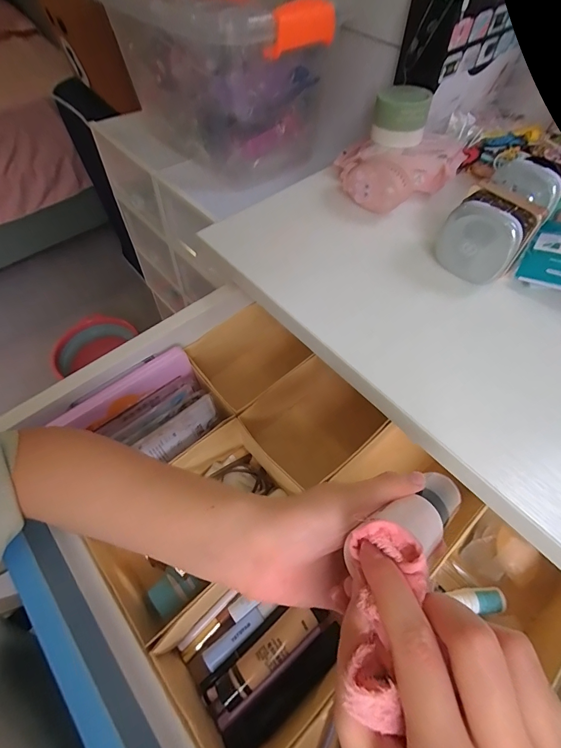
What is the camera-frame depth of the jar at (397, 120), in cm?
46.0
